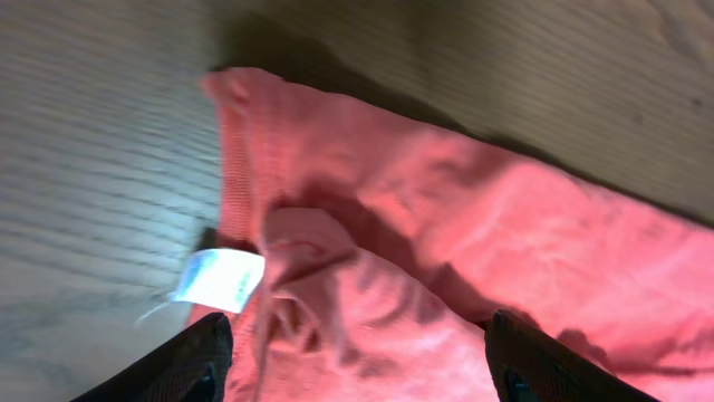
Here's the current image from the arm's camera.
Operator: Would tapping the white label located at (221, 278) from the right move it closer to the middle of the image?
Robot: no
Operator: If every pixel's y were replaced by height minus y, which side would the white label located at (221, 278) land on, right or left?
Robot: left
